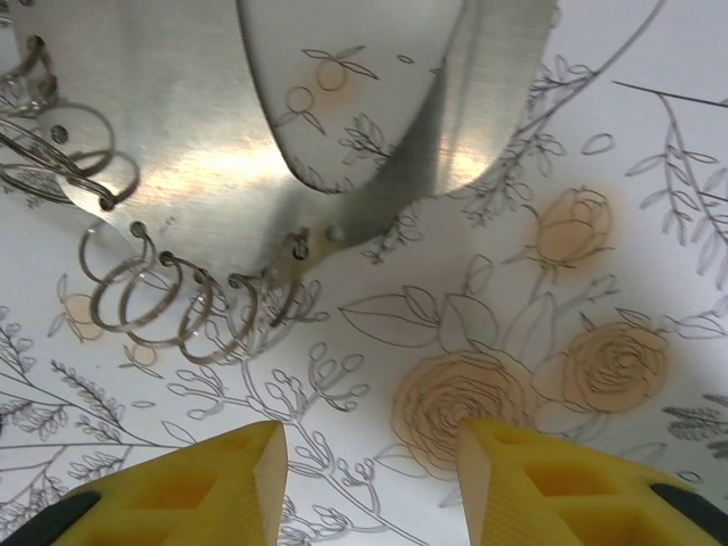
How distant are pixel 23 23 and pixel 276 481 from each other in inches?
4.59

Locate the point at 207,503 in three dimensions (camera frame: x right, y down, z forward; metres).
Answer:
(-0.022, 0.032, 0.062)

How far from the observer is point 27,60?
0.099 meters

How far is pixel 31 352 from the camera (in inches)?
4.88

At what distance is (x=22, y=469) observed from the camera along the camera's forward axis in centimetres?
13.5

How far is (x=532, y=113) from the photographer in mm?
100

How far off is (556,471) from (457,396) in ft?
0.159

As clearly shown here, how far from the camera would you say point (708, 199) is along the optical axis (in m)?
0.102

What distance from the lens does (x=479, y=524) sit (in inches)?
3.10

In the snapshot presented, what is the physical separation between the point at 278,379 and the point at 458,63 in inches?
3.58

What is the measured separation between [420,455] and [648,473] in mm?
69

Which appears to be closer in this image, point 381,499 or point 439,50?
point 439,50

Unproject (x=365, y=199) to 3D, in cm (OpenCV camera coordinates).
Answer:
(0.0, -1.8, 10.7)

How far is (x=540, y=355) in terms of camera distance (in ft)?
0.378

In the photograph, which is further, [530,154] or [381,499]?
[381,499]

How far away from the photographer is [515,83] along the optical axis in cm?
9.8
